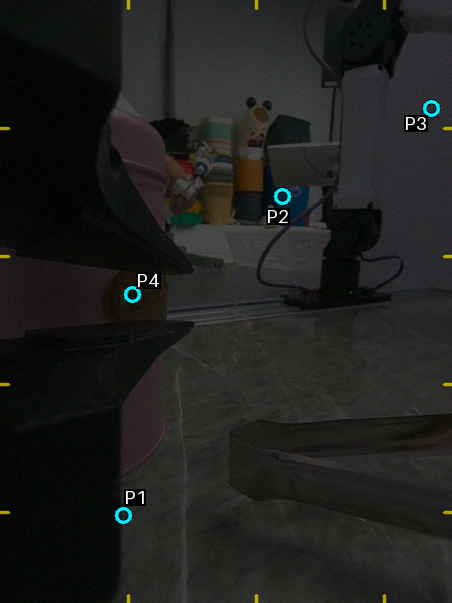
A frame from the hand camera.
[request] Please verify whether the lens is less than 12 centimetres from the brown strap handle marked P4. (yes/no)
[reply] No.
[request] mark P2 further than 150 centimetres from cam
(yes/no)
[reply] Yes.
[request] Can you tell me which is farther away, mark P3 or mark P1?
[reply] Mark P3.
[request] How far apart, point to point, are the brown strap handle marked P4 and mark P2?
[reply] 291 centimetres.
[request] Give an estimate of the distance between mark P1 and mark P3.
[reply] 90 centimetres.
